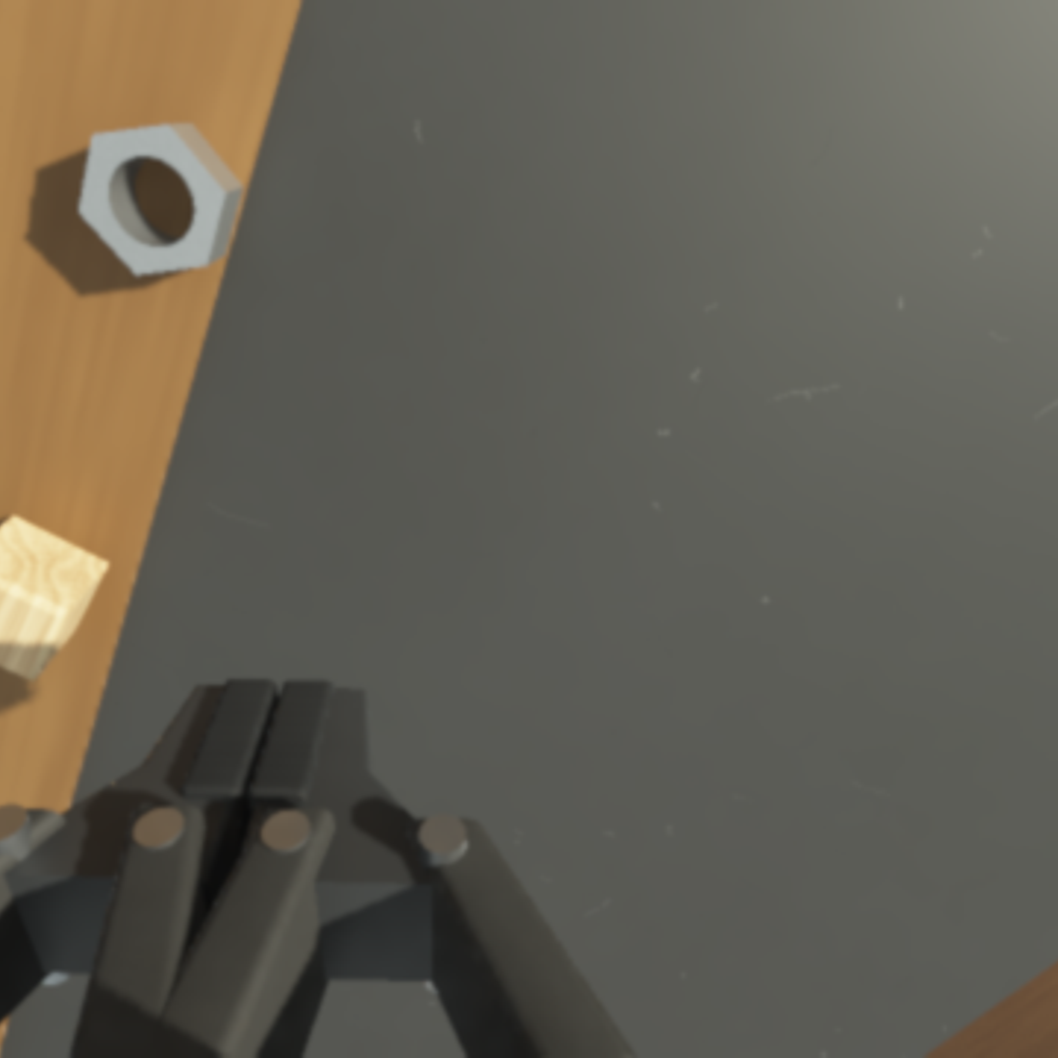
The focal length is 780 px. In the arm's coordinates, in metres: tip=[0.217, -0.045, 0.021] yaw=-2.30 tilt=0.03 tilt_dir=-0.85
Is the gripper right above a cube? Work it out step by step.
Cube: at (19, 598)
Going straight down, the gripper lands at: (352, 518)
Error right in the picture ~ -0.055 m
Error up in the picture ~ -0.006 m
Picture right, in the arm's axes = (cos(yaw), sin(yaw)) = (cos(-2.30), sin(-2.30)) = (-0.666, -0.746)
Picture up, in the arm's axes = (-sin(yaw), cos(yaw)) = (0.746, -0.666)
Move = error right * picture right + error up * picture up = -0.055 * (-0.666, -0.746) + (-0.006) * (0.746, -0.666) = (0.032, 0.045) m
New position = tip + move = (0.217, -0.045) + (0.032, 0.045) = (0.249, 0.000) m
Distance to move = sqrt(0.032**2 + 0.045**2) = 0.055 m
Lined up (within 0.02 m)? 0.055 >= 0.02, so no
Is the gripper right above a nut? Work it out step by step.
Nut: at (124, 207)
Going straight down, the gripper lands at: (352, 518)
Error right in the picture ~ -0.031 m
Error up in the picture ~ 0.057 m
Picture right, in the arm's axes = (cos(yaw), sin(yaw)) = (cos(-2.30), sin(-2.30)) = (-0.666, -0.746)
Picture up, in the arm's axes = (-sin(yaw), cos(yaw)) = (0.746, -0.666)
Move = error right * picture right + error up * picture up = -0.031 * (-0.666, -0.746) + 0.057 * (0.746, -0.666) = (0.063, -0.015) m
New position = tip + move = (0.217, -0.045) + (0.063, -0.015) = (0.280, -0.060) m
Distance to move = sqrt(0.063**2 + (-0.015)**2) = 0.065 m
Lined up (within 0.02 m)? 0.065 >= 0.02, so no
